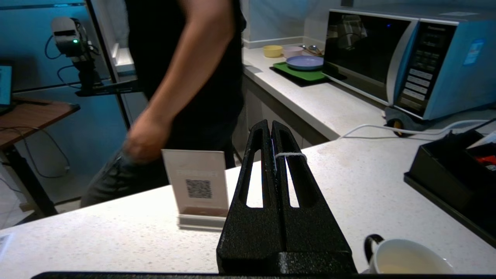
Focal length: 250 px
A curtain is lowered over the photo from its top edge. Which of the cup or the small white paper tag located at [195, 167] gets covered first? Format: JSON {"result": "the small white paper tag"}
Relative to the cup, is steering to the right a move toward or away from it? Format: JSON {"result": "toward"}
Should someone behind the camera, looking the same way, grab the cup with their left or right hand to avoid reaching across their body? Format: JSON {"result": "right"}
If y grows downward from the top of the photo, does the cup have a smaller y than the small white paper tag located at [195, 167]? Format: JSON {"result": "no"}
